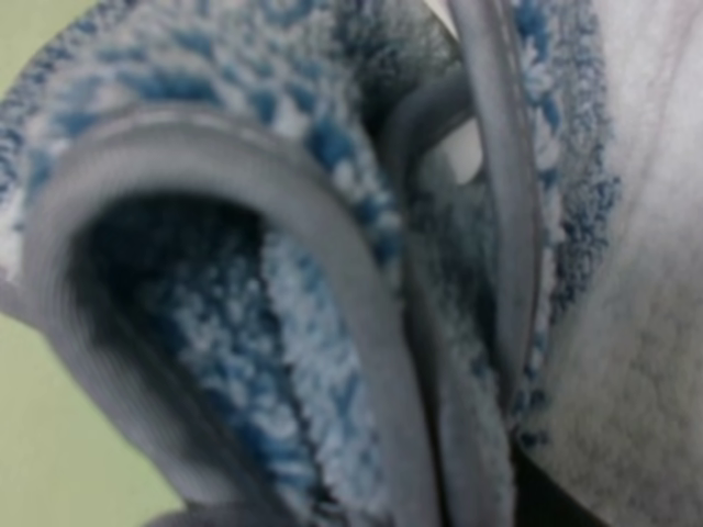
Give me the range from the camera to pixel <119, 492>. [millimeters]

Close to 202 mm.

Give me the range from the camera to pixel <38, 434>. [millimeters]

Close to 200 mm.

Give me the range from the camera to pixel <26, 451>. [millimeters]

Close to 201 mm.

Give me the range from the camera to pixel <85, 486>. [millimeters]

Close to 201 mm.

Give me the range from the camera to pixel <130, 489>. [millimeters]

Close to 202 mm.

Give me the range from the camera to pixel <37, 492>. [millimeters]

Close to 201 mm.

